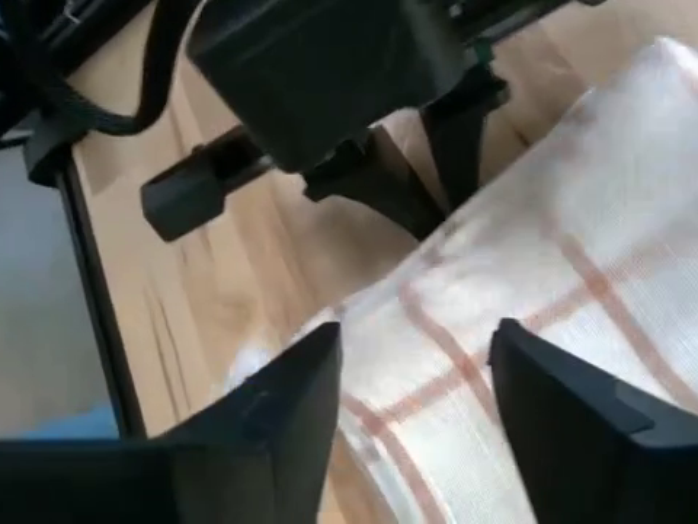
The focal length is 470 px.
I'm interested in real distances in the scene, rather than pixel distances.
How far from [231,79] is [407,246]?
124 millimetres

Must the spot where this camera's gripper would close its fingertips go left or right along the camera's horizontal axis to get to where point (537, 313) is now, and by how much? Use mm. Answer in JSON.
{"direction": "right", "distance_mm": 58}

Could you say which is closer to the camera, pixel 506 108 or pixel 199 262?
pixel 506 108

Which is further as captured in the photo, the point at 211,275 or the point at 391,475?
the point at 211,275

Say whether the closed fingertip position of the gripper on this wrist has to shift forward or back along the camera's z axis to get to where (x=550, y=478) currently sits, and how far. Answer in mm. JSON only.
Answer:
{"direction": "back", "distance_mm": 34}

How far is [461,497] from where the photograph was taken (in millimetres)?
185

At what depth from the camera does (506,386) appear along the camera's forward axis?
91 millimetres

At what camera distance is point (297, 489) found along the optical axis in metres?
0.067

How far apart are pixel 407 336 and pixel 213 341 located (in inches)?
4.31

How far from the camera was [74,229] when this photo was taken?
317 mm

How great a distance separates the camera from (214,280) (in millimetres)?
258

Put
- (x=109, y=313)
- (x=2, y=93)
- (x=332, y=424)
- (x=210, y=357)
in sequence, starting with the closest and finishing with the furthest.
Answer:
(x=332, y=424), (x=210, y=357), (x=109, y=313), (x=2, y=93)

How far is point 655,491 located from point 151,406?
26.1cm

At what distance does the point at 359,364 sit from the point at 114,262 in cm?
17.7

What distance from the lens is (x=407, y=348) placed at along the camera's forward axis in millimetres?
201

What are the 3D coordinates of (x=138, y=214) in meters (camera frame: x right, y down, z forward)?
(-0.127, -0.029, 0.292)

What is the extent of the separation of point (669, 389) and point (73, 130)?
36.8cm

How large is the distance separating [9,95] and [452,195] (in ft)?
1.078

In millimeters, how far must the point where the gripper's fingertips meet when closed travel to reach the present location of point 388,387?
100

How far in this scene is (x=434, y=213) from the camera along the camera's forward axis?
191 mm

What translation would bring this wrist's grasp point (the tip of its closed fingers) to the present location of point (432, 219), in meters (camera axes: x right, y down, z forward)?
(0.018, -0.036, 0.081)

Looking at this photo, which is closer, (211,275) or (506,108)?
(506,108)

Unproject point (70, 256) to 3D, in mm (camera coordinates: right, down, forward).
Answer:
(-180, -3, 314)

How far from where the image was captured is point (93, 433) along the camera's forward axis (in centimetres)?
28.0

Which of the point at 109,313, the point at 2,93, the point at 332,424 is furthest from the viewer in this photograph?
the point at 2,93

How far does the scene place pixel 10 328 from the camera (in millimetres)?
329

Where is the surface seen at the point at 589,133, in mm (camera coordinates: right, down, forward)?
(94, -50, 179)
